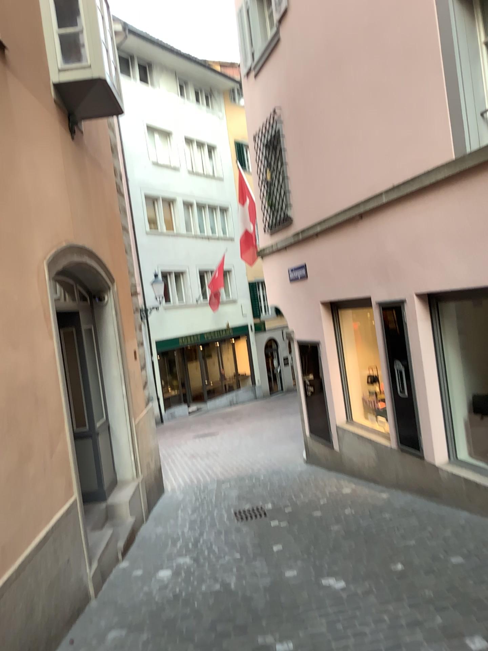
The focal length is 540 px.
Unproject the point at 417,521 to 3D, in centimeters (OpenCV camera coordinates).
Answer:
(155, 178, 488)

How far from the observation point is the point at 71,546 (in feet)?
13.0

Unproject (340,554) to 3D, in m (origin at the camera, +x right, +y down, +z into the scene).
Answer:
(0.79, 1.91, 4.48)

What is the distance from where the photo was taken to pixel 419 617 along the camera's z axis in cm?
324

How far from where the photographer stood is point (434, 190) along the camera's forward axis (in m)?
4.80

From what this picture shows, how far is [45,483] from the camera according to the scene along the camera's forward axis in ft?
11.9

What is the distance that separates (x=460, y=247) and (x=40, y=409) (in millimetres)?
3585

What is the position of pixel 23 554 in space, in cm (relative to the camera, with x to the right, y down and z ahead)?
(-125, 130, 305)

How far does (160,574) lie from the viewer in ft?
14.8

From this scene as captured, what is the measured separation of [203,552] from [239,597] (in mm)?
1102

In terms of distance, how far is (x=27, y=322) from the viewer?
366 cm

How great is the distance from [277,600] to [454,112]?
4.07 m

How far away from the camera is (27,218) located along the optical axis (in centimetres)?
391

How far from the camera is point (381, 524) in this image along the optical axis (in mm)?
4984

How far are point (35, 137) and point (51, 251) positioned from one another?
892mm

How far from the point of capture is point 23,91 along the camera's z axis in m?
4.10
